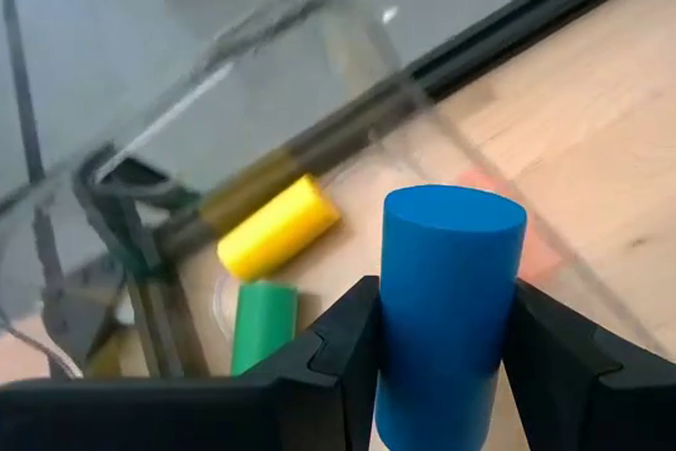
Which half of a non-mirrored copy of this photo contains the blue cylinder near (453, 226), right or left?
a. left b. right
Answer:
b
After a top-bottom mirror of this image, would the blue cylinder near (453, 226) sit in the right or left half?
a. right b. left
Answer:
a
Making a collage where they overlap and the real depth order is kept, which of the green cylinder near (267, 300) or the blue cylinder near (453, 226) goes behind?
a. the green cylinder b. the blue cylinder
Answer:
a
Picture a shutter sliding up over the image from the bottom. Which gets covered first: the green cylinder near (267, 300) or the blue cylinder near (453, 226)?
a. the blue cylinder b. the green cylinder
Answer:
b
